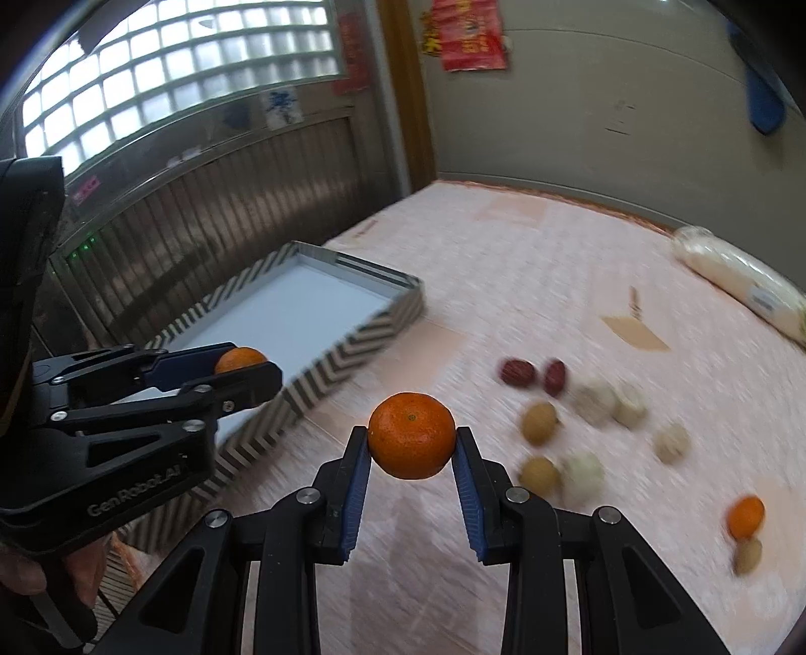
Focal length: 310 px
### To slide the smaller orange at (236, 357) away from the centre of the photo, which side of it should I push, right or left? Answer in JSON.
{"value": "right"}

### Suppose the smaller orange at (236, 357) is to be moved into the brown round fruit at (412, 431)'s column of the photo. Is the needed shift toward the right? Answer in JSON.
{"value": "yes"}

